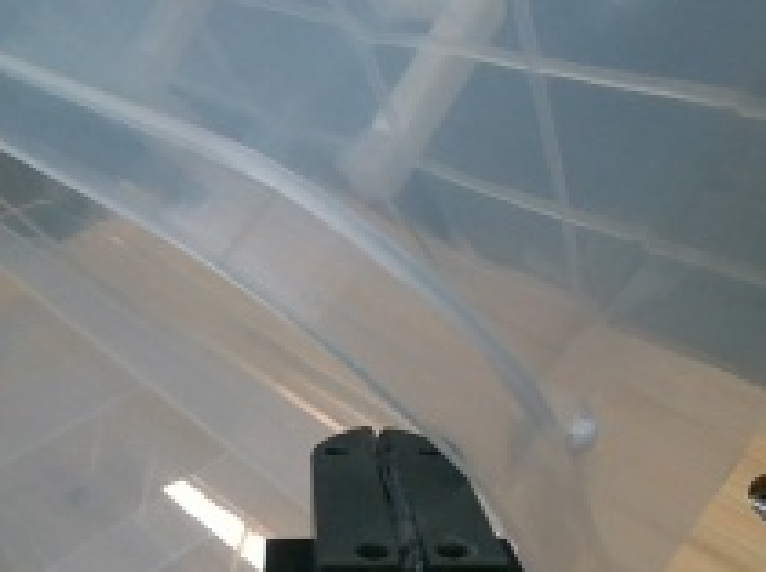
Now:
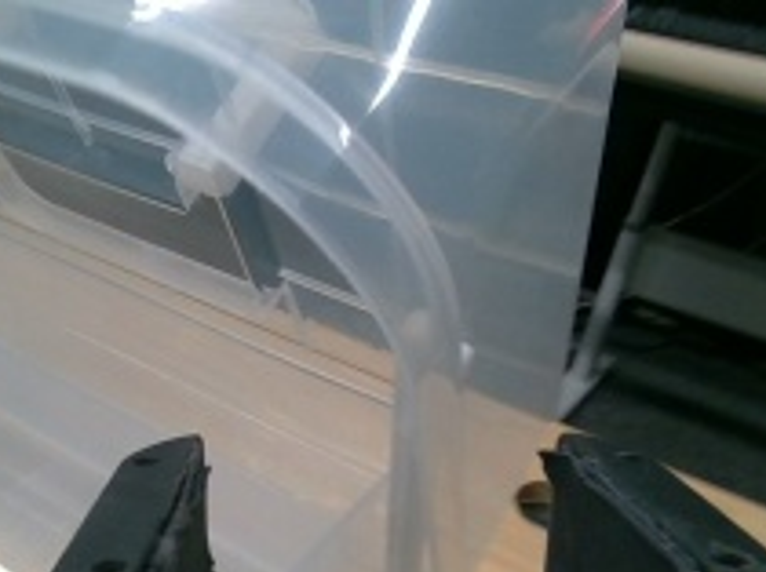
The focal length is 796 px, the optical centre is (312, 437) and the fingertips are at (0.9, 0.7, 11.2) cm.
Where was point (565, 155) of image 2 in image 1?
[749, 163]
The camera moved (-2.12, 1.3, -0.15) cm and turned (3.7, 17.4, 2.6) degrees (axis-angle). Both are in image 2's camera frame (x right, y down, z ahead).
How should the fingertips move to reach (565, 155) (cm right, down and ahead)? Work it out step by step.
In image 1: (749, 163)
Lens distortion: small
Without the rotation = (749, 163) rotated by (-3.7, -17.4, -2.6) degrees = (457, 233)
Shift in x = 457 - 565 = -108 px
Pixels from centre = 457 - 312 = 145 px
Depth = (focal length * move right - pixels from centre * move ahead) / shift = (796 * (-2.12) - 145 * (-0.15)) / (-108) = (-1687.52 - (-21.75)) / (-108) = -1665.77 / (-108) = 15.4 cm
Right of the camera = (x - centre x) * depth / focal length = (565 - 312) * 15.4 / 796 = 4.9 cm
Down from the camera = (y - centre y) * depth / focal length = (155 - 437) * 15.4 / 796 = -5.5 cm
From the fingertips = (right, down, depth) - fingertips = (4.9, -5.5, 15.4) - (0.9, 0.7, 11.2) = (4.0, -6.2, 4.2) cm
Would closing now pinch that exact spot? no
